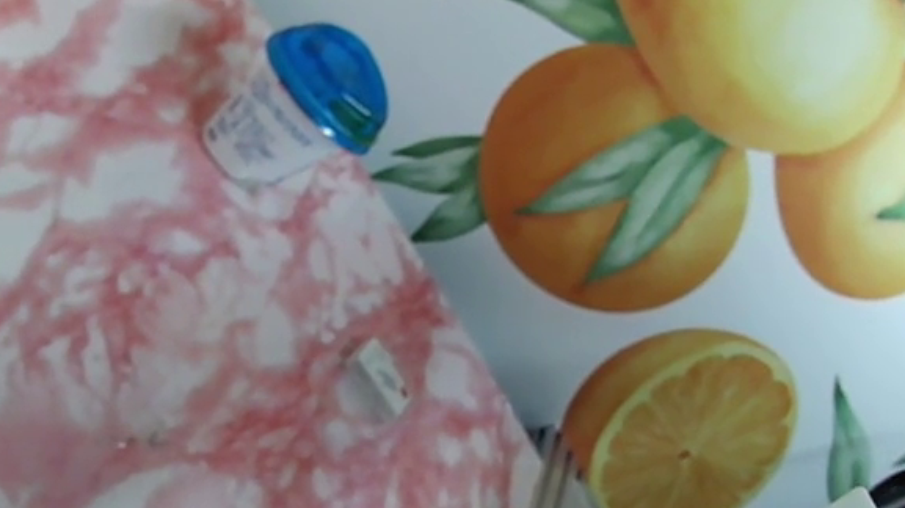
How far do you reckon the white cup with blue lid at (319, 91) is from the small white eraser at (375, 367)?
19.9 centimetres
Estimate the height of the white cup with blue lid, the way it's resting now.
11.5 centimetres
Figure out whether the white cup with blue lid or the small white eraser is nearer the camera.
The white cup with blue lid
